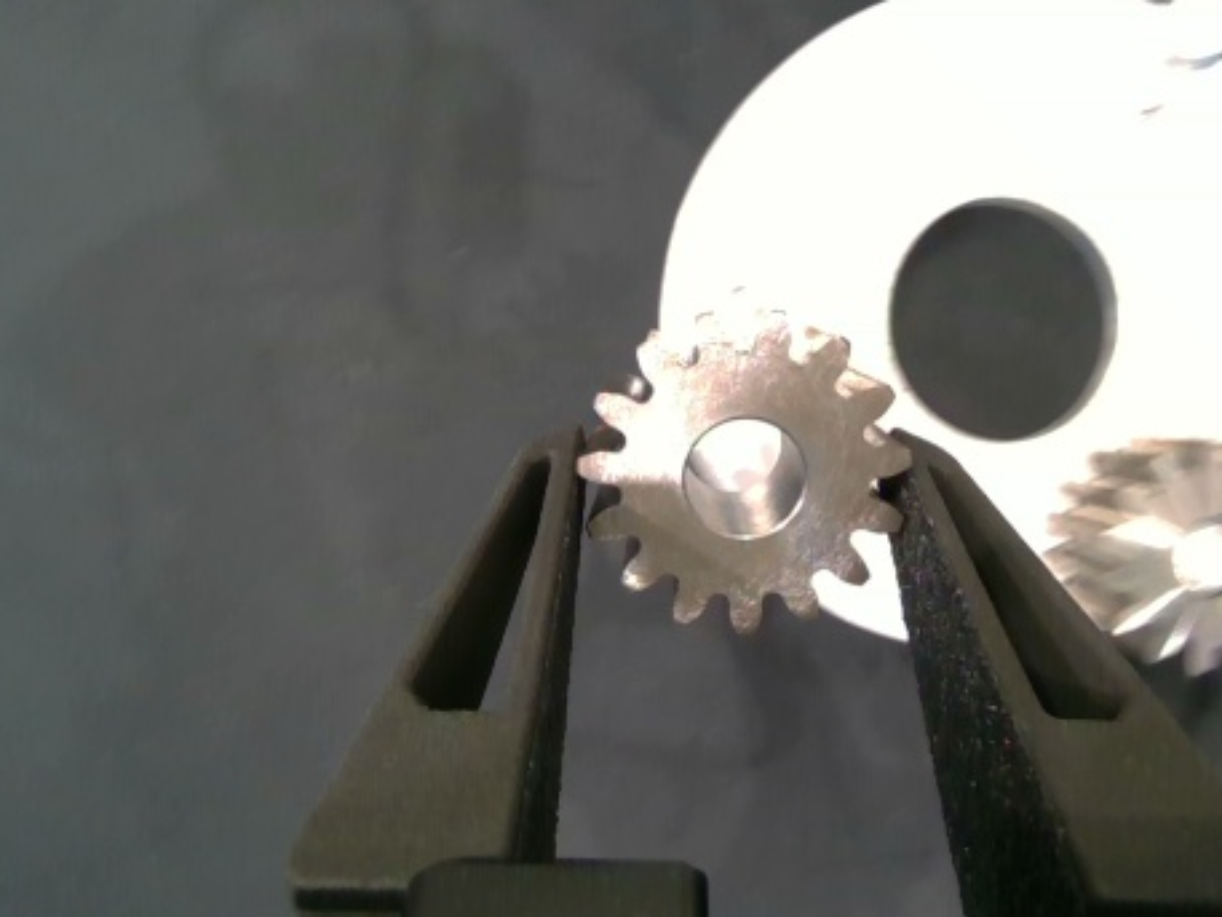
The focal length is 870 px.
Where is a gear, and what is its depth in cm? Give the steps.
Pixel: (1185, 557)
Edge pixels: (1195, 442), (1195, 672)
Size in pixels = 672 - 442 = 230 px
Real size ~ 4.2 cm
Depth = focal length * real size / size in pixels = 870 * 4.2 / 230 = 15.9 cm
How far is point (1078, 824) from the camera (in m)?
0.07
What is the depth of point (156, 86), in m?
0.18
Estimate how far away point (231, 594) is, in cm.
19.2
